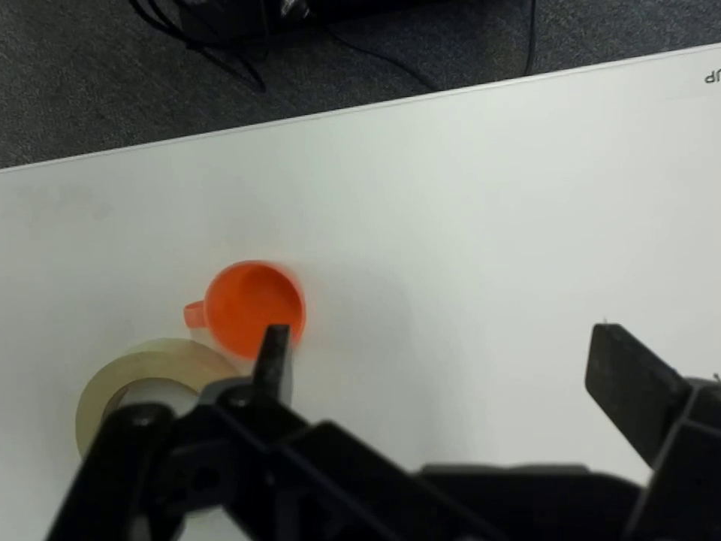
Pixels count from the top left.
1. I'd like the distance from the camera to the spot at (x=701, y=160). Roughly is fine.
12 in
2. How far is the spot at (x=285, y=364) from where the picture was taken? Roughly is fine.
5 in
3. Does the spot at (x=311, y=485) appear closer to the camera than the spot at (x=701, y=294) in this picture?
yes
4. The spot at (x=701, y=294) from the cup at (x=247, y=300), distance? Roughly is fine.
10 in
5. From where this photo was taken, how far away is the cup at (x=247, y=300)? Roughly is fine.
13 in
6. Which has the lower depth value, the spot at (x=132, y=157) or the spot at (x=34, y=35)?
the spot at (x=132, y=157)
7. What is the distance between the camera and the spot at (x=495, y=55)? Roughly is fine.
40 in
